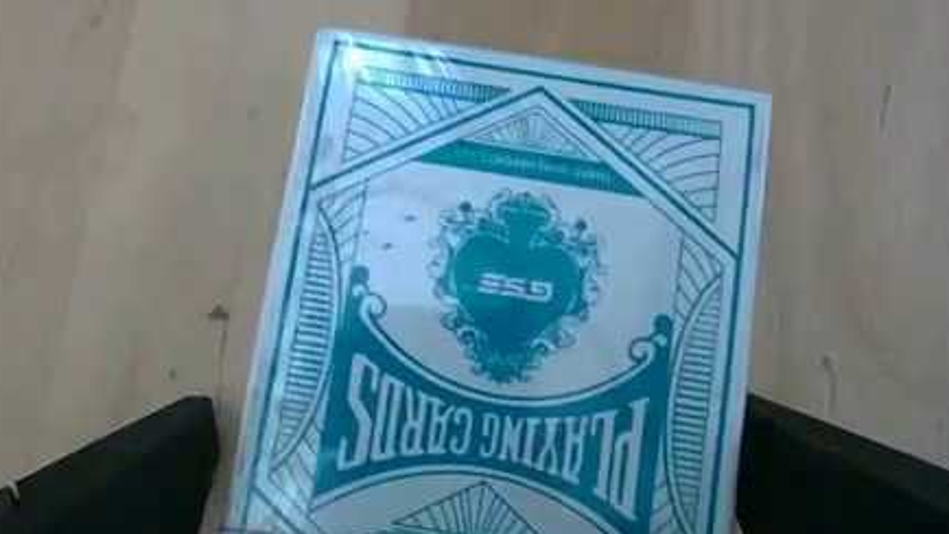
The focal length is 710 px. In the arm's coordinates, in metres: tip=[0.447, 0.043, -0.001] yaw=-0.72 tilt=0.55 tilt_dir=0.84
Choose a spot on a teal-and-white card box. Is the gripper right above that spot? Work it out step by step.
Teal-and-white card box: at (477, 524)
Going straight down, the gripper lands at: (457, 417)
Error right in the picture ≈ 0.001 m
Error up in the picture ≈ -0.014 m
Picture right, in the arm's axes = (cos(yaw), sin(yaw)) = (cos(-0.72), sin(-0.72)) = (0.752, -0.659)
Picture up, in the arm's axes = (-sin(yaw), cos(yaw)) = (0.659, 0.752)
Move = error right × picture right + error up × picture up = 0.001 × (0.752, -0.659) + (-0.014) × (0.659, 0.752) = (-0.008, -0.011) m
Target = tip + move = (0.447, 0.043) + (-0.008, -0.011) = (0.439, 0.032) m
Length of the move = √((-0.008)² + (-0.011)²) = 0.014 m
Lined up (within 0.02 m)? 0.014 < 0.02, so yes
